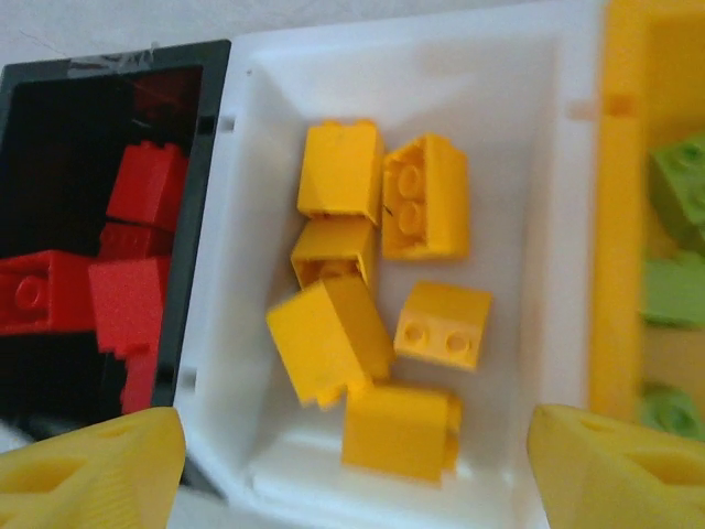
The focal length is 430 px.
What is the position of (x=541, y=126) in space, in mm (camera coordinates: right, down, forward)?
(67, -48, 147)

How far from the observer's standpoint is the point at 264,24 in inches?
10.02

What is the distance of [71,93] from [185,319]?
131 millimetres

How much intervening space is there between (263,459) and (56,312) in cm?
10.8

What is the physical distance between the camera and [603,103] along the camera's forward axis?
4.54 inches

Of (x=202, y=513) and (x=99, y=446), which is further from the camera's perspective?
(x=202, y=513)

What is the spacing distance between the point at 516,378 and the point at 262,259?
116 millimetres

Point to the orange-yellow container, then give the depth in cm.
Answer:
(617,220), 11.0 cm

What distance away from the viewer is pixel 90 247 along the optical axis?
234 mm

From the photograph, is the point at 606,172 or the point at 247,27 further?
the point at 247,27

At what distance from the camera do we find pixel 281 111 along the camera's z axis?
168 millimetres

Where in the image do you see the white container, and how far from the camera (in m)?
(529, 132), 0.173 m

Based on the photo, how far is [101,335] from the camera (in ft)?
0.627

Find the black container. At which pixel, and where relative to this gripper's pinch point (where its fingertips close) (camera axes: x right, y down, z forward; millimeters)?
(203, 160), offset (-53, -73, 61)

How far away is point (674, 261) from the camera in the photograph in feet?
0.484

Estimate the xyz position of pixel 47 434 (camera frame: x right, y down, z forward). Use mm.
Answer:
(-140, 79, 201)

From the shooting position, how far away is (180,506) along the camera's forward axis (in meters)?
0.222

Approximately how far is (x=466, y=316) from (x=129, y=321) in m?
0.145

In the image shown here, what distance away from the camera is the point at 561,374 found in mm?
109

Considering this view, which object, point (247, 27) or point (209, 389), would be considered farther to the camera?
point (247, 27)
